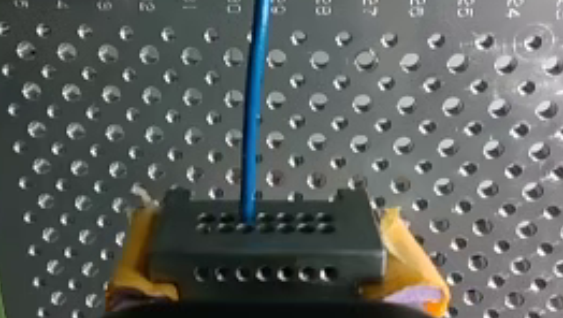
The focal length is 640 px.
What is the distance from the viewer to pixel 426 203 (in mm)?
318

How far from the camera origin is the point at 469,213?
31.6 cm

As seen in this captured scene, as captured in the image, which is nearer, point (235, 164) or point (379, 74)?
point (379, 74)

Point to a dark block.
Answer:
(269, 237)

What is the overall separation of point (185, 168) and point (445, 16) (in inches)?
5.57

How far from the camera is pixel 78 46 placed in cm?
30.0

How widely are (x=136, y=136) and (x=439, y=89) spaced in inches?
5.73

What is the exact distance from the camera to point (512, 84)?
0.29 meters

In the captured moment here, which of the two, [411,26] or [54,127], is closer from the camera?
[411,26]

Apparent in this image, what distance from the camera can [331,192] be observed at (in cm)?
31.9

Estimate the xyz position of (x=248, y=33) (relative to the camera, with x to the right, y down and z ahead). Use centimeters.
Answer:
(-1.5, -5.7, 29.2)

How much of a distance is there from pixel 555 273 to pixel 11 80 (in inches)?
11.09

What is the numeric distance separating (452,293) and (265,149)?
0.12 meters

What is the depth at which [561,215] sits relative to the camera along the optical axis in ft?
1.03

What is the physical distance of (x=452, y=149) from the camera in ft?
1.00

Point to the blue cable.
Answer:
(258, 26)

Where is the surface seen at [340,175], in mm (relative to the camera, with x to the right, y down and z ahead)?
(29, 8, 314)

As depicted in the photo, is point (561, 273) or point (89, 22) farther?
point (561, 273)

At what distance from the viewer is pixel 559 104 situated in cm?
29.2
